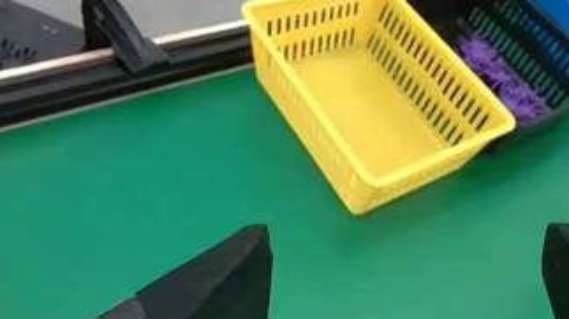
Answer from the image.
The yellow bin at (391,111): how far in front of the fingers, along the direction the hand points in centimeters? No need to be exact.
28 cm in the pointing direction.
